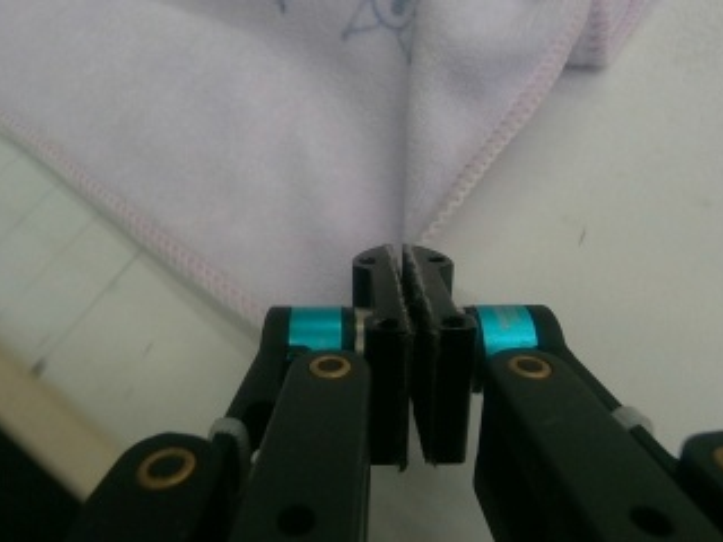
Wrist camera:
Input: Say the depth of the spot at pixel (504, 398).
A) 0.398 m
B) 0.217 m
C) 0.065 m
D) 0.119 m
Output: C) 0.065 m
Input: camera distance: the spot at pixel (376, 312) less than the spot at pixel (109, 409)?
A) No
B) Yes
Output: B) Yes
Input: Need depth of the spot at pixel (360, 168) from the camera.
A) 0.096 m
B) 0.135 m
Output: B) 0.135 m
